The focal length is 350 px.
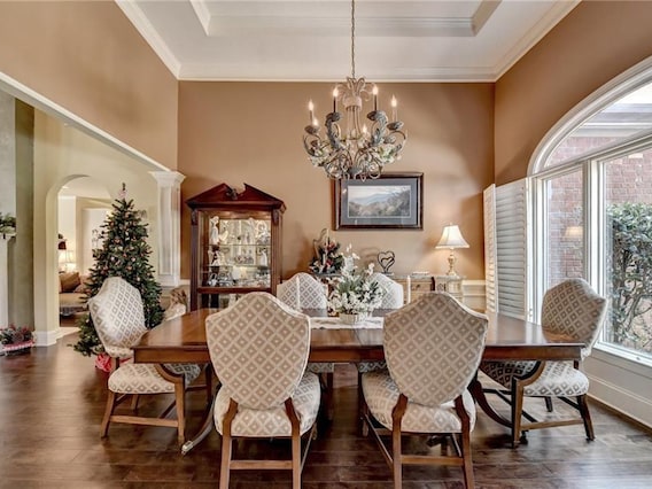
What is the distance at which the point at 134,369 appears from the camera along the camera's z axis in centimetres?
236

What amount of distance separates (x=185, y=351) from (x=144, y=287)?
2178mm

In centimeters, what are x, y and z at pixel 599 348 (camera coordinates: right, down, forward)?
(243, 92, 318)

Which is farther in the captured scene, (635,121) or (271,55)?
(271,55)

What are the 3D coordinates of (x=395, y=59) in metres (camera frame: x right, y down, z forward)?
(0.86, -2.31, 4.35)

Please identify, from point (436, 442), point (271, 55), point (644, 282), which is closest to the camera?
point (436, 442)

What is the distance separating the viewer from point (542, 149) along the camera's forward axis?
379 centimetres

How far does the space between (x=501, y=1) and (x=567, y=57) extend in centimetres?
83

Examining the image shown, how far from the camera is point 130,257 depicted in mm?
3776

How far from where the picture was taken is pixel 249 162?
15.0ft

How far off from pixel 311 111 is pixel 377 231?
2315mm

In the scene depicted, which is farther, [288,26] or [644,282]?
[288,26]

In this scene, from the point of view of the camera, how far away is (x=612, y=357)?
3028 mm

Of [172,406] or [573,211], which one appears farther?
[573,211]

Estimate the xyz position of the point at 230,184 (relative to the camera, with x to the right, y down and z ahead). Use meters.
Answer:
(-1.28, -0.80, 4.56)

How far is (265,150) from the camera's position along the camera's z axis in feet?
15.0

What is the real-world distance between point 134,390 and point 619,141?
13.7ft

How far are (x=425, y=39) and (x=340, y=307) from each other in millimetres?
3302

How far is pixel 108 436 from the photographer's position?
2411 mm

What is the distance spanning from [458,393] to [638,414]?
1968mm

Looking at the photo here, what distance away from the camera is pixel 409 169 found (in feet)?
15.2

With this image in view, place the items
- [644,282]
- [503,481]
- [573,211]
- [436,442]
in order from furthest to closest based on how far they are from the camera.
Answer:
[573,211] → [644,282] → [436,442] → [503,481]

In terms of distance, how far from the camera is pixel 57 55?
2410mm
